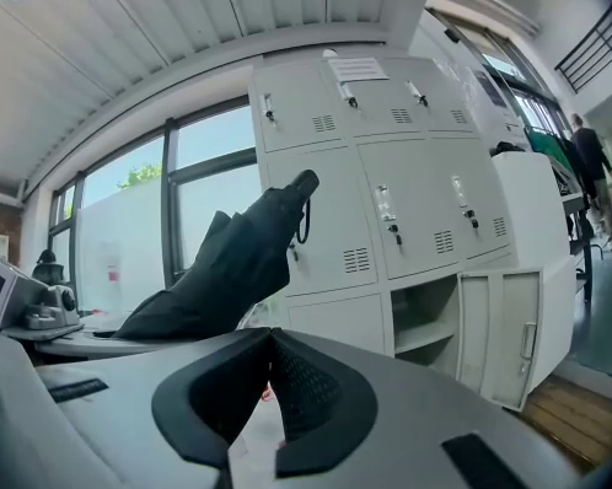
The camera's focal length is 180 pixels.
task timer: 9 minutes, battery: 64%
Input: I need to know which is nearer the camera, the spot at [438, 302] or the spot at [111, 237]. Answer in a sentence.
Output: The spot at [438, 302] is nearer.
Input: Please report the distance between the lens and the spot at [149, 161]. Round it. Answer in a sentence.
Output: That's 50 inches.
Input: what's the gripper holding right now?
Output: nothing
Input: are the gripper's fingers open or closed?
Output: closed, tips together
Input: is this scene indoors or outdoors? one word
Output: indoors
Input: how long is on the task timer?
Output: 9 minutes
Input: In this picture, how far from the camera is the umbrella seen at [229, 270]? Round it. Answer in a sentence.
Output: It's roughly 5 inches from the lens.
